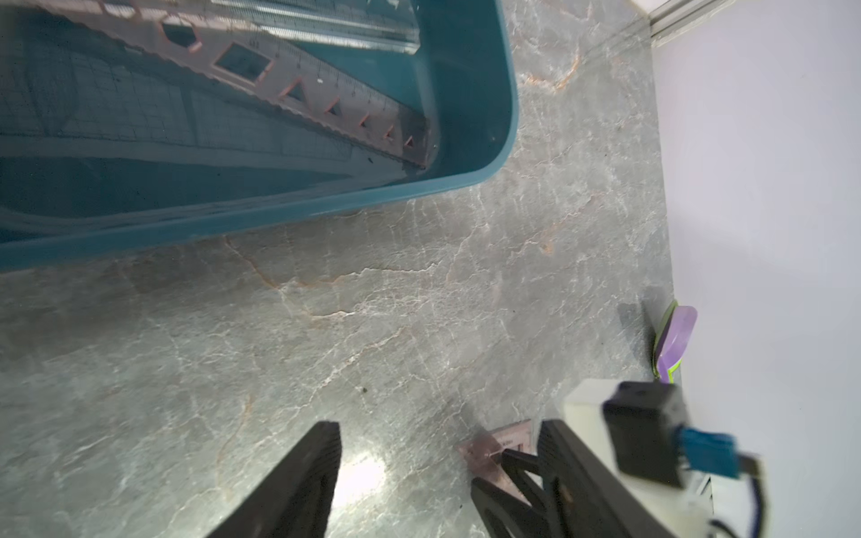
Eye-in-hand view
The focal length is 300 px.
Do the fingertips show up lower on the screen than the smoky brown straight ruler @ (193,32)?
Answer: Yes.
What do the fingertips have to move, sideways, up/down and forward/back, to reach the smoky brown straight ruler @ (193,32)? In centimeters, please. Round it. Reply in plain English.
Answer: 11 centimeters left, 12 centimeters up and 11 centimeters forward in the hand's frame.
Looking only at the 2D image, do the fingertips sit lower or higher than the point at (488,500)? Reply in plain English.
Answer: In the 2D image, the fingertips appear higher than the point at (488,500).
